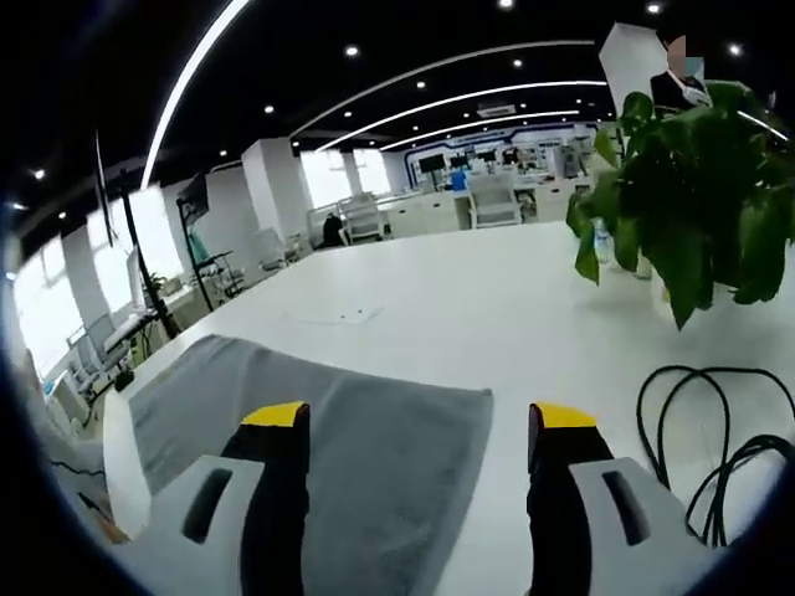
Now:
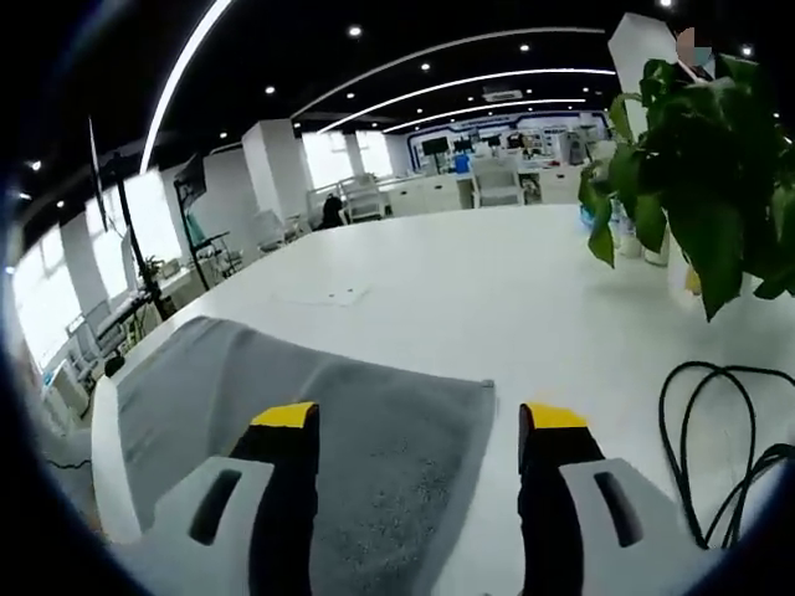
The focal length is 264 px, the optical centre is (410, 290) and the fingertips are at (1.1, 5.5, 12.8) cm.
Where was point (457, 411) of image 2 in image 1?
[460, 417]
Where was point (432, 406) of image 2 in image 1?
[438, 413]
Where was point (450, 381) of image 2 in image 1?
[453, 391]
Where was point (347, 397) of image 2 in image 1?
[362, 408]
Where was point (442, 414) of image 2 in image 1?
[447, 420]
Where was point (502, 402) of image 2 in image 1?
[498, 409]
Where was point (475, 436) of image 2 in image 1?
[475, 440]
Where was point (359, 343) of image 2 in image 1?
[371, 360]
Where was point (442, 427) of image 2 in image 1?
[447, 432]
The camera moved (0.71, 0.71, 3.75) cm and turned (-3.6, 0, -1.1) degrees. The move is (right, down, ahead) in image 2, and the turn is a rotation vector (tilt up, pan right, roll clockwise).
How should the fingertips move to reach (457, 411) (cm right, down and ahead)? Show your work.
Match in image 1: (460, 417)
Lens distortion: too large to triangulate
Depth: about 19.0 cm
Right of the camera: about 3.7 cm
Down from the camera: about 9.6 cm
From the fingertips = (right, down, depth) - fingertips = (3.7, 9.6, 19.0) - (1.1, 5.5, 12.8) = (2.6, 4.1, 6.2) cm
Would closing now pinch that exact spot? no
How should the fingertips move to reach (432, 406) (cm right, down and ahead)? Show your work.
Match in image 1: (438, 413)
Lens distortion: too large to triangulate
Depth: about 20.0 cm
Right of the camera: about 1.8 cm
Down from the camera: about 9.5 cm
From the fingertips = (right, down, depth) - fingertips = (1.8, 9.5, 20.0) - (1.1, 5.5, 12.8) = (0.7, 4.0, 7.2) cm
Would closing now pinch that exact spot? no
